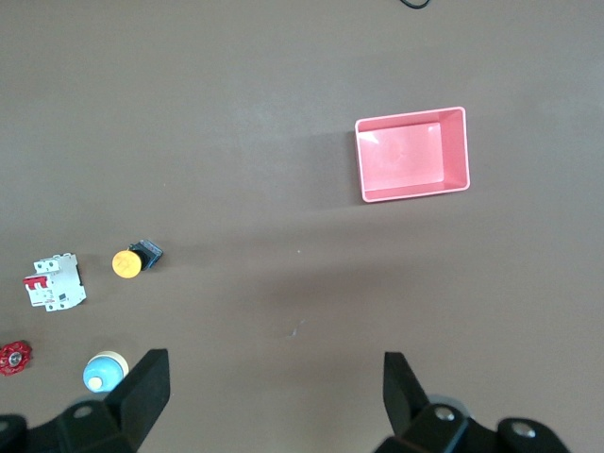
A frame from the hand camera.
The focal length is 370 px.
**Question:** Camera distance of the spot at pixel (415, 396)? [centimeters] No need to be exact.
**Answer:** Depth: 11 centimeters.

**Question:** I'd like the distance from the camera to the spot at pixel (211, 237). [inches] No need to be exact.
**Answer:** It's about 22 inches away.

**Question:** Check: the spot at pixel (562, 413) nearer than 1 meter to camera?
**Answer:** yes

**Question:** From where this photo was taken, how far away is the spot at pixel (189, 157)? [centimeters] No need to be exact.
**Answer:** Close to 55 centimeters.

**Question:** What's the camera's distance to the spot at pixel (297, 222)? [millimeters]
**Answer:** About 566 millimeters.

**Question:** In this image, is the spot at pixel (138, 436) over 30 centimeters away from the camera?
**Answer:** no

